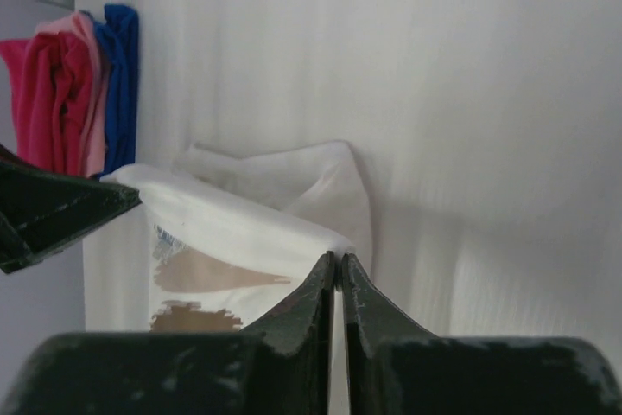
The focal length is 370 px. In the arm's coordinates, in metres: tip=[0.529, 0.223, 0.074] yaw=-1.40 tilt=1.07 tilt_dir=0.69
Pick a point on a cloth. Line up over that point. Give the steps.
Cloth: at (75, 23)
Spot straight below the gripper: (406, 251)
Gap right in the image ≈ -0.366 m
Gap up in the image ≈ 0.213 m
Image right, in the arm's axes = (cos(yaw), sin(yaw)) = (cos(-1.40), sin(-1.40)) = (0.170, -0.985)
Image up, in the arm's axes = (-sin(yaw), cos(yaw)) = (0.985, 0.170)
Move = gap right × image right + gap up × image up = -0.366 × (0.170, -0.985) + 0.213 × (0.985, 0.170) = (0.148, 0.397) m
New position = tip + move = (0.529, 0.223) + (0.148, 0.397) = (0.677, 0.620) m
Distance to move = √(0.148² + 0.397²) = 0.424 m
Already lined up (within 0.02 m)? 0.424 ≥ 0.02, so no
